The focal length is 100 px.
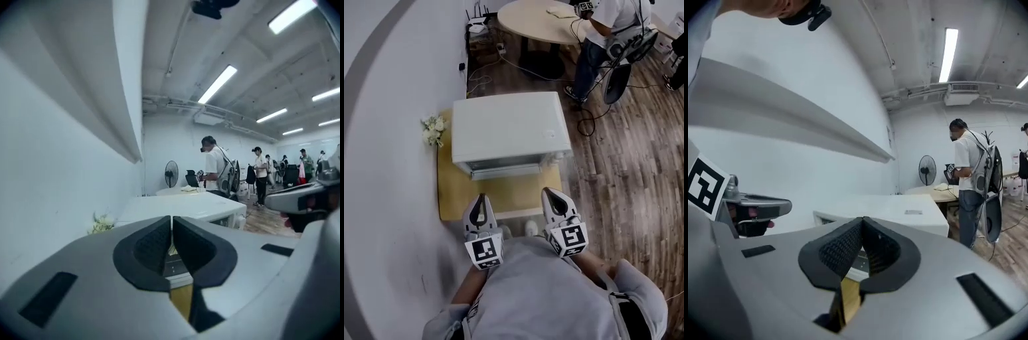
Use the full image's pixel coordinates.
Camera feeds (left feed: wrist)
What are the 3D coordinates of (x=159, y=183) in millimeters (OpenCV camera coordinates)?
(-323, 430, 3118)

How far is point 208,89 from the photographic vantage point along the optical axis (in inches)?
69.35

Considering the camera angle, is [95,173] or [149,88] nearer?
[95,173]

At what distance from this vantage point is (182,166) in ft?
10.682

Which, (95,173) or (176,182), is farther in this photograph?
(176,182)

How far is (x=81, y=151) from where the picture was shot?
0.313m

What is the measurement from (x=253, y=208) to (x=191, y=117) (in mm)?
3655

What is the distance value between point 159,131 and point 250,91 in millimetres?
3085

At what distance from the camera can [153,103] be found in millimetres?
2628

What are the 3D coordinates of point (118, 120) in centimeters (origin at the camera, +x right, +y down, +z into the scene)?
(-33.9, -32.6, 57.7)

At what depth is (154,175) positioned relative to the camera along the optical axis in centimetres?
311.7

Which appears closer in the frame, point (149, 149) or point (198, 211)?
point (198, 211)

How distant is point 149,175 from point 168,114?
2.247 metres

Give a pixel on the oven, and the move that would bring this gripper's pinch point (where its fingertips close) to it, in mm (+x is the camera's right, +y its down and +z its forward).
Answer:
(184, 209), offset (40, 79, 207)

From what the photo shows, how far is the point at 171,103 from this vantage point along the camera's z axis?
253.3 cm

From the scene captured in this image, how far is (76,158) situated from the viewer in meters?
0.281

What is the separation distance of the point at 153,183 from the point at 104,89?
114.52 inches

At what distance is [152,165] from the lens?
3.128 m
